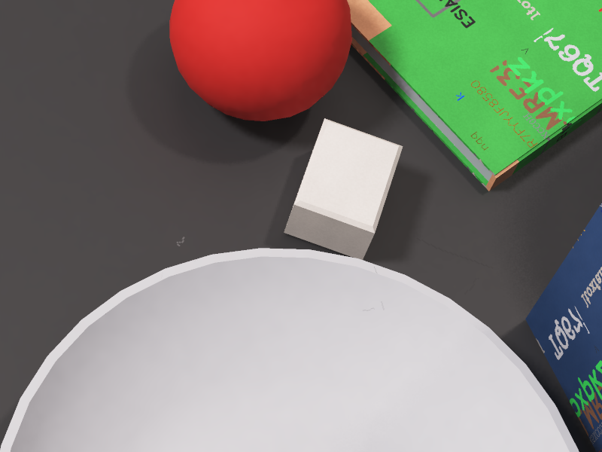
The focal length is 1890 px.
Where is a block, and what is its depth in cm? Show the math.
Pixel: (343, 190)
Edges: (304, 175), (384, 203)
Apparent size = √((384 - 304)² + (203 - 175)²) = 85 px
Physical size ≈ 2.8 cm
Depth = focal length · physical size / apparent size = 1890 · 2.8 / 85 = 62.3 cm
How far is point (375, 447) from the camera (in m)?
0.608
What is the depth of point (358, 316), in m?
0.610
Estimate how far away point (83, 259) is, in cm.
62.5
